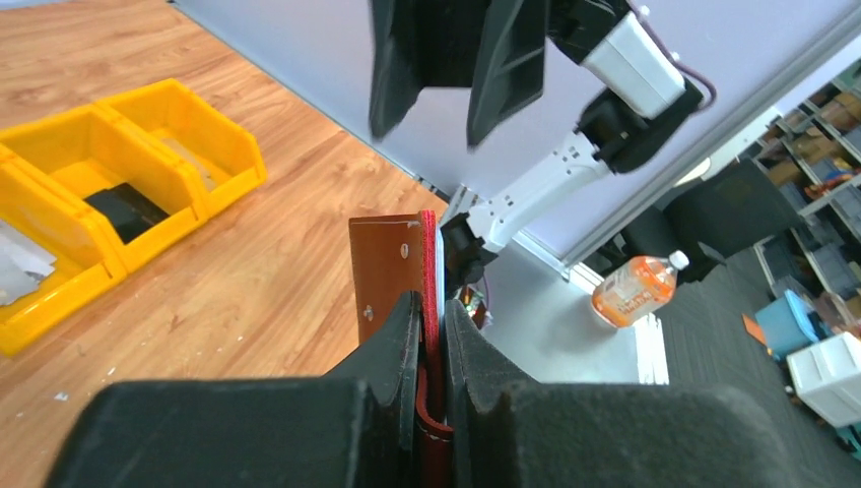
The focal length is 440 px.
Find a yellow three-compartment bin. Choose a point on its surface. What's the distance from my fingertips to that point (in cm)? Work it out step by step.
Where the fingertips would meet: at (436, 303), depth ≈ 14.9 cm
Yellow three-compartment bin: at (147, 139), depth ≈ 52.2 cm
Forward = object depth − fingertip depth = 52.2 − 14.9 = 37.3 cm
Right of the fingertips ≈ -34.9 cm
Down from the fingertips ≈ -14.9 cm
Straight-line distance = √(forward² + right² + down²) = √(37.3² + (-34.9)² + (-14.9)²) = 53.2 cm
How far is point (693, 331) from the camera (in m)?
2.852
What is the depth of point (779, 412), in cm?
278.6
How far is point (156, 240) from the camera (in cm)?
49.6
